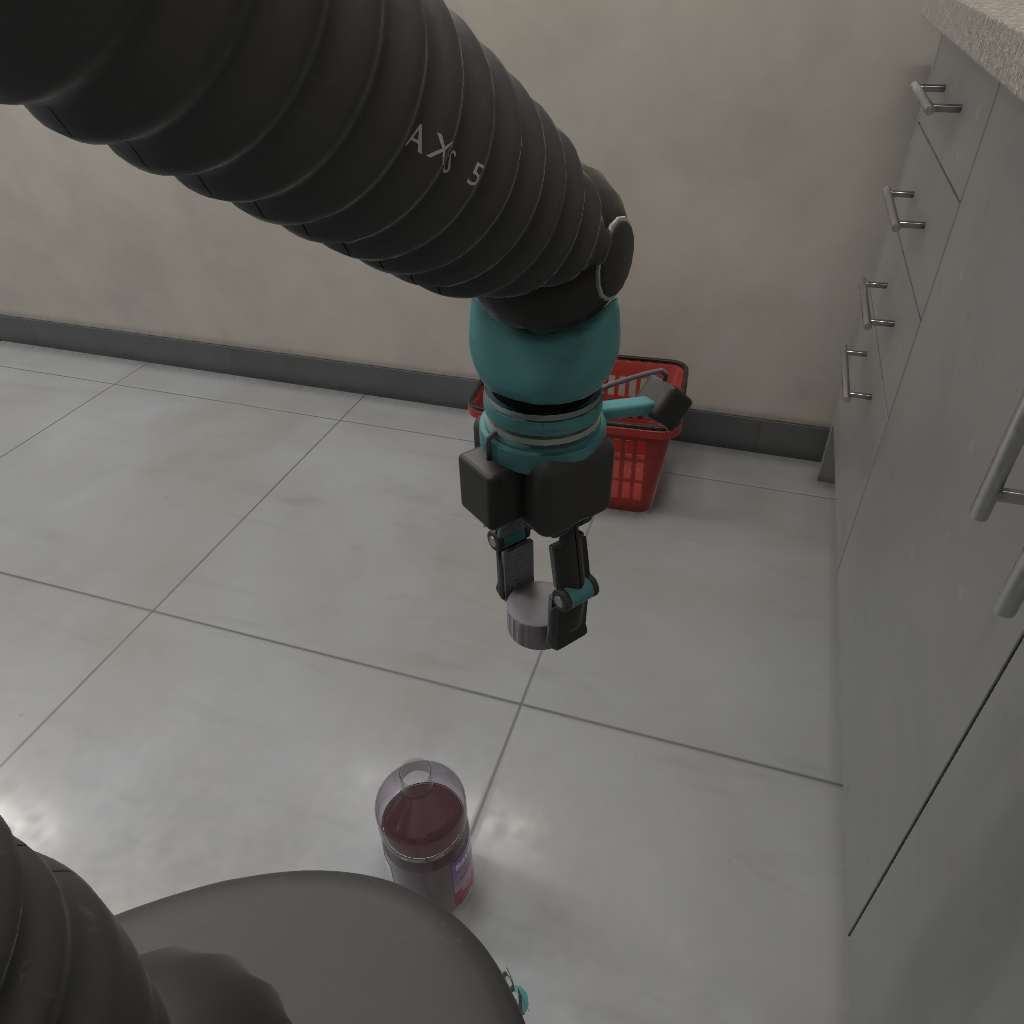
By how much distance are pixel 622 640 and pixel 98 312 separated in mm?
1837

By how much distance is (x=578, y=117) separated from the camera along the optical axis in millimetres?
1459

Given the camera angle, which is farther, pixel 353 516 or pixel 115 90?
pixel 353 516

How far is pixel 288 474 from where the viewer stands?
1729mm

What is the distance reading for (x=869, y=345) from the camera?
129.6 centimetres

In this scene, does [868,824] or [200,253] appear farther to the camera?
[200,253]

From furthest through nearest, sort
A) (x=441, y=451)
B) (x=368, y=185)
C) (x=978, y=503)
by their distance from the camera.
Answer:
(x=441, y=451), (x=978, y=503), (x=368, y=185)

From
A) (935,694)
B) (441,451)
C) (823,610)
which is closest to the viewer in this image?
(935,694)

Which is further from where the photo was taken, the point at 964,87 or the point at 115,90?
the point at 964,87

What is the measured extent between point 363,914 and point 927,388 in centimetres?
79.0

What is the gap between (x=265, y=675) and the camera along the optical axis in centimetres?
125.5

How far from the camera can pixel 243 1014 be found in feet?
0.94

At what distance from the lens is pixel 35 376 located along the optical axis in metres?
2.16

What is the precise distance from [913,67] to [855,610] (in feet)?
3.08

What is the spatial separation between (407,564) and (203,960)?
117.5 centimetres

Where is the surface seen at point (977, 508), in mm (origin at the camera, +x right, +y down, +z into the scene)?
(309, -2, 492)

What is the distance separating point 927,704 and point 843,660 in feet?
1.30

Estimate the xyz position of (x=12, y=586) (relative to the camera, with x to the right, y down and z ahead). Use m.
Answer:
(-0.973, 0.145, 1.444)

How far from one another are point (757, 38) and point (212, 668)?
144.4 cm

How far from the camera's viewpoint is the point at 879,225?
4.614 feet

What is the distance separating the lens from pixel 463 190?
0.22 m

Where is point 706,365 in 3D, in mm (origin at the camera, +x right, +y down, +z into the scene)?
(440, -332, 1679)

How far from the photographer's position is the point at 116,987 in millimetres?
196
